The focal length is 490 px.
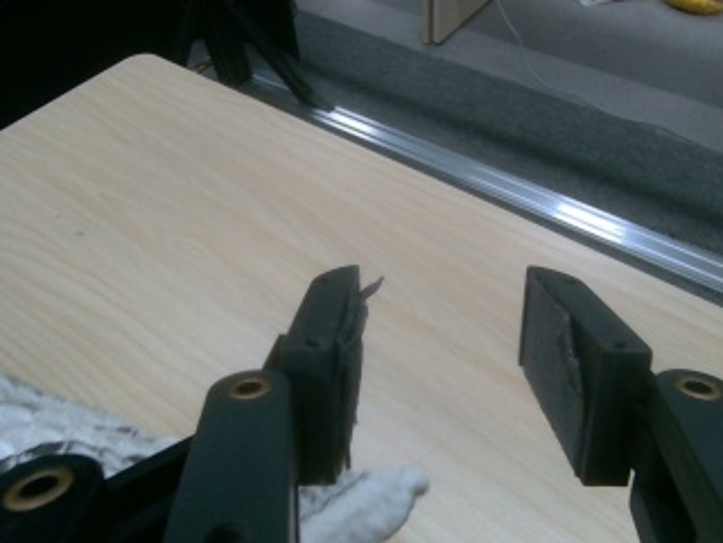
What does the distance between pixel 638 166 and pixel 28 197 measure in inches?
51.74

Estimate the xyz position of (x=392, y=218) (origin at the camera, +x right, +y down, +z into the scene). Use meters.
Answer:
(0.025, -0.042, 0.389)

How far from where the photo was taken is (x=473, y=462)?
0.906 feet

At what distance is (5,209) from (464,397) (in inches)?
16.26

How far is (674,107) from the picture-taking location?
136.0 centimetres

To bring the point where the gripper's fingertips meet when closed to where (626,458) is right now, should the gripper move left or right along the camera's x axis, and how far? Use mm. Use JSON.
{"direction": "right", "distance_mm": 23}

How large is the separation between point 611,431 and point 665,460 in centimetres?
1.1

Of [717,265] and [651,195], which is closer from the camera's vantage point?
[717,265]

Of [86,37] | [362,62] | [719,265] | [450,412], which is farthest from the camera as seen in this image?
[362,62]

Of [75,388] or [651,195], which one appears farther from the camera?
[651,195]

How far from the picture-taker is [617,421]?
2.75 inches

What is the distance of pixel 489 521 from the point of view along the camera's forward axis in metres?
0.26

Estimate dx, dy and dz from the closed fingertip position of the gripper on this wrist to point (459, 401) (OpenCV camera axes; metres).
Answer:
(0.044, 0.073, 0.186)

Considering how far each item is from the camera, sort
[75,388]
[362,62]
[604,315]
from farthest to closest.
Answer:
1. [362,62]
2. [75,388]
3. [604,315]

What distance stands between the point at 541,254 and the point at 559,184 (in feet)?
3.23

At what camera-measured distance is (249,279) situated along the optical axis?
36.9 cm

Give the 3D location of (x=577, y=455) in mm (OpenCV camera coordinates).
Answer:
(34, 29, 74)

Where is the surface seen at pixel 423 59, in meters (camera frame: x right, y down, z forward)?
(0.208, -0.699, 1.611)

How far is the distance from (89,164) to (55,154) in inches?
1.63

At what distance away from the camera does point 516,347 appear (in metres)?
0.31

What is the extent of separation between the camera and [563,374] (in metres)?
0.08

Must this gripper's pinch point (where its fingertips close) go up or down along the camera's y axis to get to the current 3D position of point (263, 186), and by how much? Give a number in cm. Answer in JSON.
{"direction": "up", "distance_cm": 7.9}

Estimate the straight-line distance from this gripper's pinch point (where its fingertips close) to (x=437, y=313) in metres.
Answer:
0.23

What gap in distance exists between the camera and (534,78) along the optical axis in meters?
1.50

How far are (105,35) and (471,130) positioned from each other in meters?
0.95

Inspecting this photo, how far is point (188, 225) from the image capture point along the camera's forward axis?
1.334 ft

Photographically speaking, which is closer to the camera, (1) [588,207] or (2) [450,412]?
(2) [450,412]
